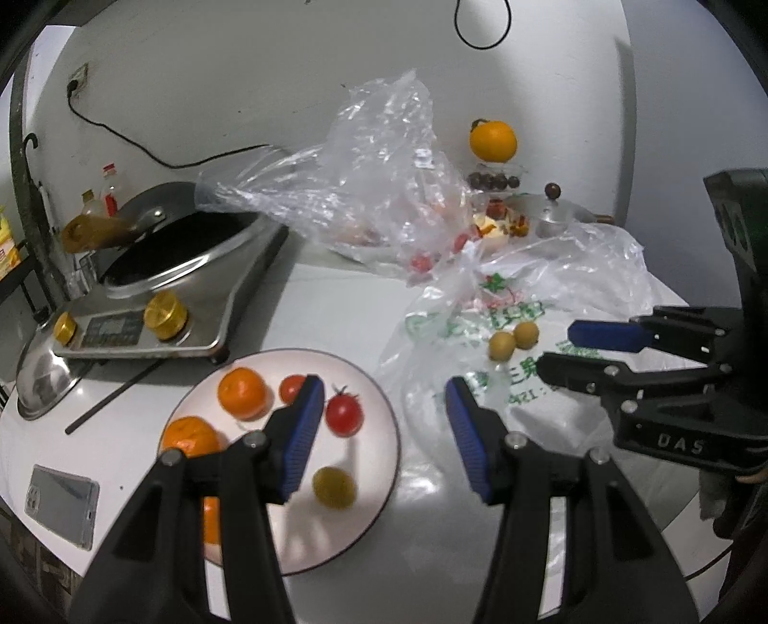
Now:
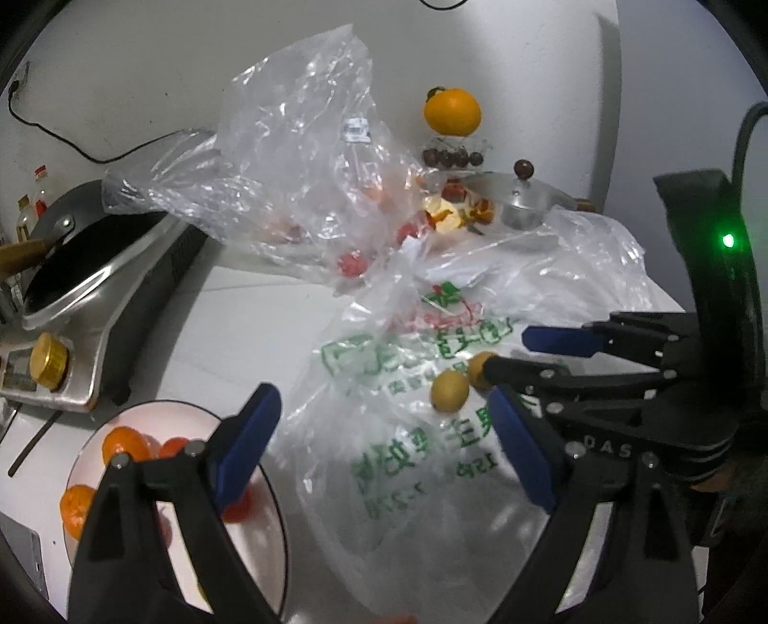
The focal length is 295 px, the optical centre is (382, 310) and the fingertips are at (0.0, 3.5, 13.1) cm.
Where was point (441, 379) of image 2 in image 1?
[494, 338]
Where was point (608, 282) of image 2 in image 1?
[618, 276]
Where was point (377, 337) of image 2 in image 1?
[447, 312]
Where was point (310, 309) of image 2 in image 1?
[388, 296]
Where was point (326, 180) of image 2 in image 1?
[402, 196]
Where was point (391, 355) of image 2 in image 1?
[457, 324]
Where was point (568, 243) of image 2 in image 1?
[584, 246]
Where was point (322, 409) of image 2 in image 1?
[408, 359]
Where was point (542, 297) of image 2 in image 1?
[566, 287]
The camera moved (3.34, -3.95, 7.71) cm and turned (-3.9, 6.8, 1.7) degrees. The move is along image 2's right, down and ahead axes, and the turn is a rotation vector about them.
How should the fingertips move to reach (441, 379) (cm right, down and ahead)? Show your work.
In image 1: (494, 338)
Lens distortion: small
Without the rotation = (494, 338) rotated by (3.9, -6.8, -1.7) degrees = (456, 314)
Parallax in y = 314 - 379 = -65 px
Pixels from centre = 314 - 310 = 4 px
Depth = (focal length * move down - pixels from centre * move ahead) / parallax = (295 * (-3.95) - 4 * 7.71) / (-65) = (-1165.25 - 30.84) / (-65) = -1196.09 / (-65) = 18.4 cm
Right of the camera ~ 3.9 cm
Down from the camera ~ 4.5 cm
Offset = (right, down, depth) - fingertips = (3.9, 4.5, 18.4) - (0.0, 3.5, 13.1) = (3.9, 1.0, 5.3) cm
Would the fingertips close on that exact spot? no
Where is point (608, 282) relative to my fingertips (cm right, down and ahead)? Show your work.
In image 1: (618, 276)
Lens distortion: too large to triangulate
Estimated depth ~ 19.6 cm
Right of the camera ~ 19.4 cm
Down from the camera ~ -2.4 cm
Offset = (right, down, depth) - fingertips = (19.4, -2.4, 19.6) - (0.0, 3.5, 13.1) = (19.4, -5.9, 6.5) cm
Would the fingertips close on that exact spot? no
